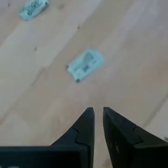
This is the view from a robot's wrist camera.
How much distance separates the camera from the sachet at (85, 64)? 25.3 cm
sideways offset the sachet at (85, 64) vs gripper left by 0.6 cm
